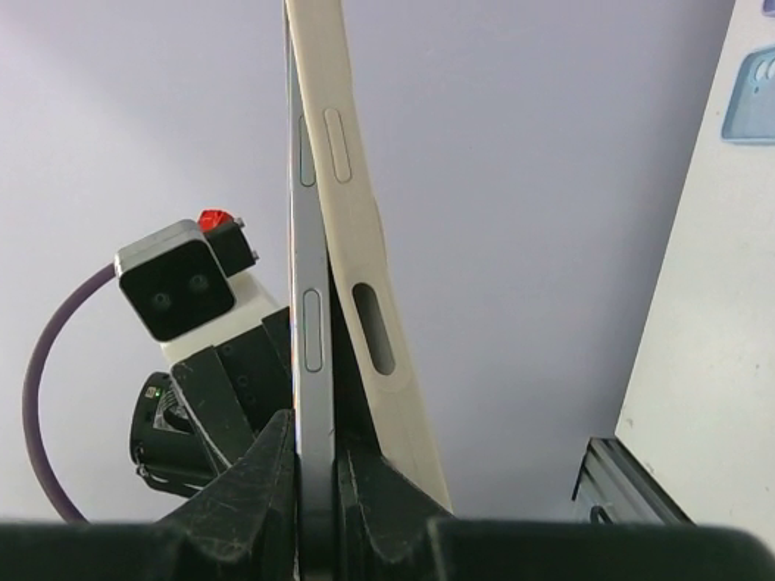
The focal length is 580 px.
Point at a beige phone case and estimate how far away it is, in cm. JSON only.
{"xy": [318, 25], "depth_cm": 13.1}
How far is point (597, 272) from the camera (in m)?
0.684
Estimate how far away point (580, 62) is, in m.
0.627
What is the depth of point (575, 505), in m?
0.762
